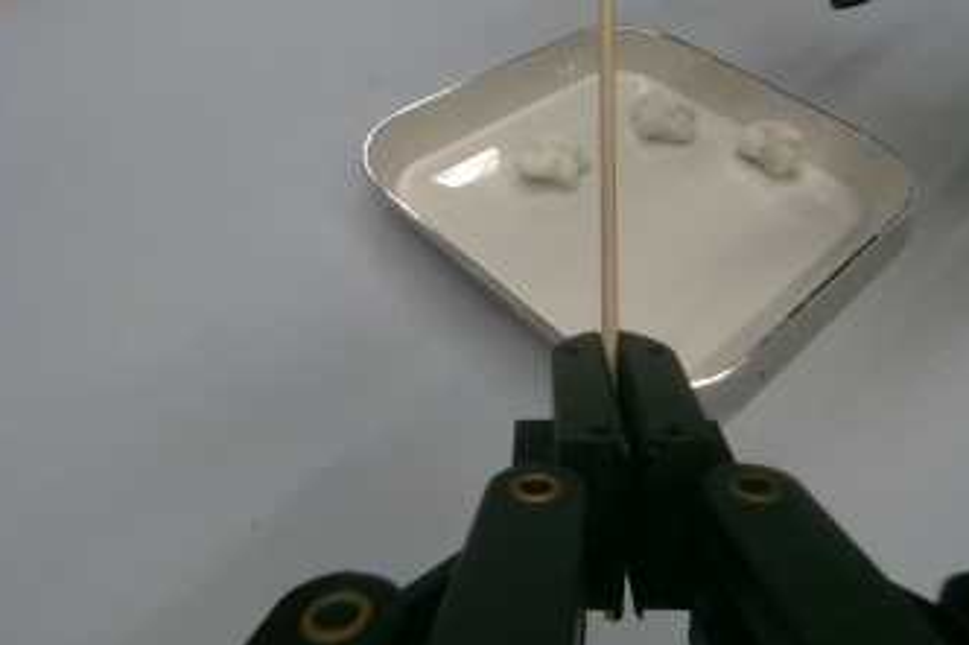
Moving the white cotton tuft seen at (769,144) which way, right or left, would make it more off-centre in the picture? right
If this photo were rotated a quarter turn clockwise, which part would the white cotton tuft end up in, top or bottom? bottom
